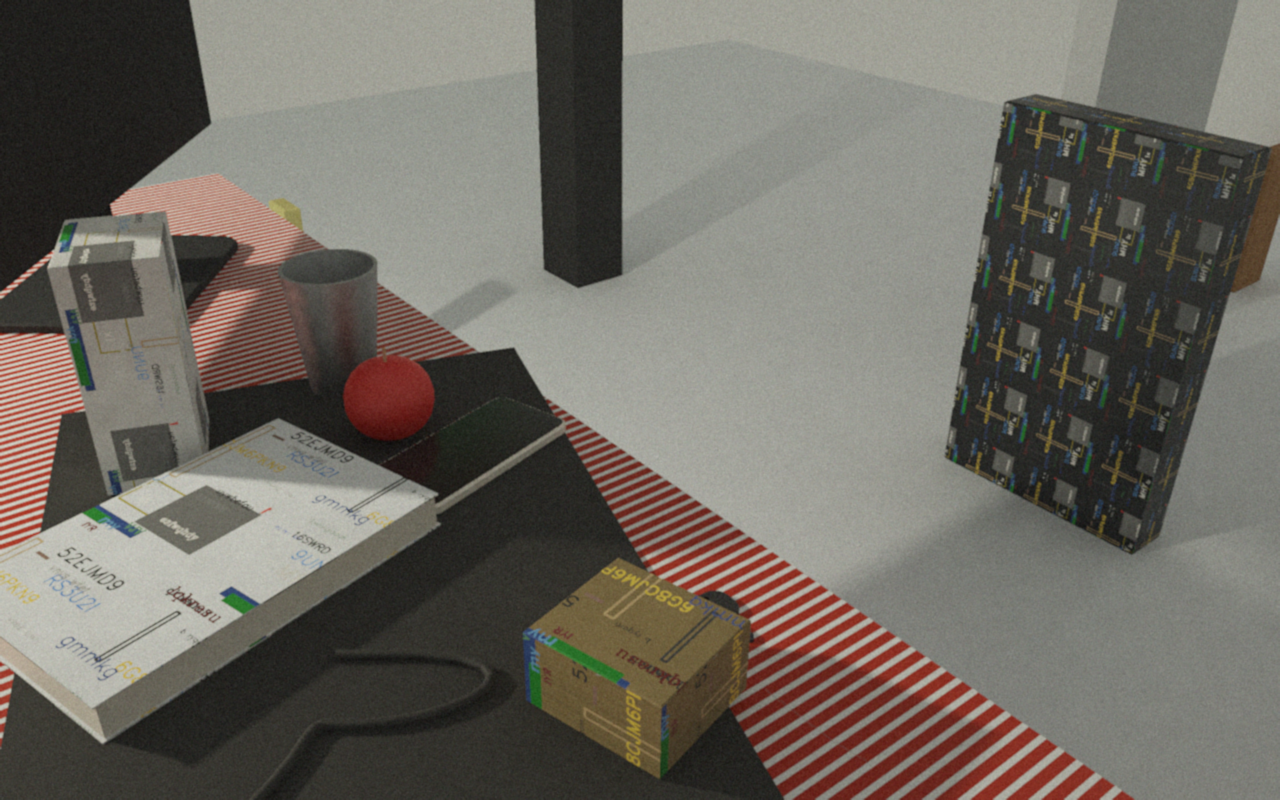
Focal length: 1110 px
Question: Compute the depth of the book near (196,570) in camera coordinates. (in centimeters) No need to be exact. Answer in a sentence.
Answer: That's 63cm.

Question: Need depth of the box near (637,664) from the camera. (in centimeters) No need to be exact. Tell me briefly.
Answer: About 53cm.

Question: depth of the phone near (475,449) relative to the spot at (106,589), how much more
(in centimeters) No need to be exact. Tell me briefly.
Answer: 16cm, approximately.

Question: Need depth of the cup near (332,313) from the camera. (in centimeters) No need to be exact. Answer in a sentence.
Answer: It's roughly 82cm from the lens.

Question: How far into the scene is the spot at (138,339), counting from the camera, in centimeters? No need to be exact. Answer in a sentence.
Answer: That's 70cm.

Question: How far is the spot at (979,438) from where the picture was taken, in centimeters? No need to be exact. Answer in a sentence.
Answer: It's 239cm away.

